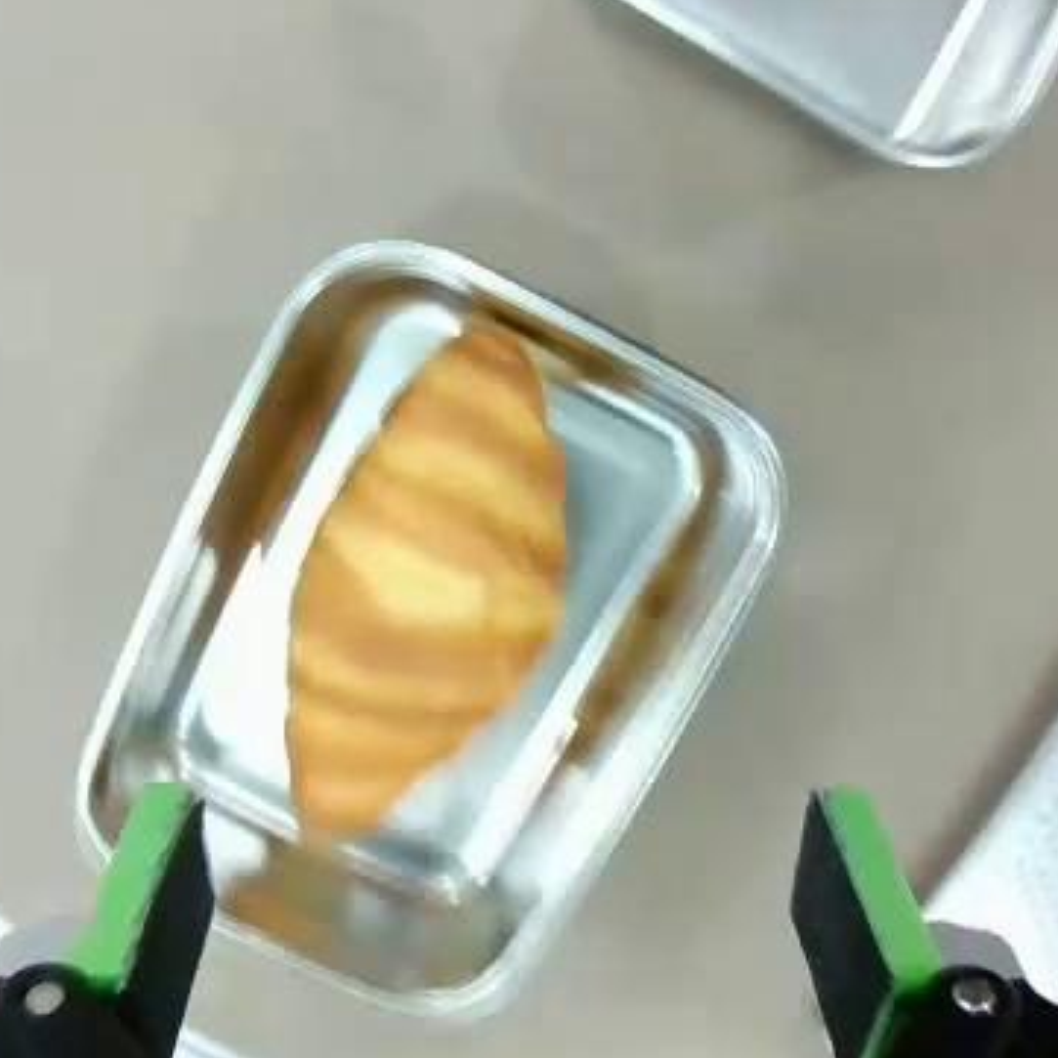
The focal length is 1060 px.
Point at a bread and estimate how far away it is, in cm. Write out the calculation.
Location: (432, 584)
Opposite edges: (320, 527), (535, 659)
Span in the image = √((535 − 320)² + (659 − 527)²) = 252 px
Real span ≈ 6.4 cm
Distance = focal length × real span / span in the image = 1060 × 6.4 / 252 = 26.9 cm
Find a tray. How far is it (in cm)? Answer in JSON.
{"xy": [417, 909], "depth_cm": 28.9}
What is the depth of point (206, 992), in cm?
33.0
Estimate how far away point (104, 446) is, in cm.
29.5
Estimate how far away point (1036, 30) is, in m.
0.257
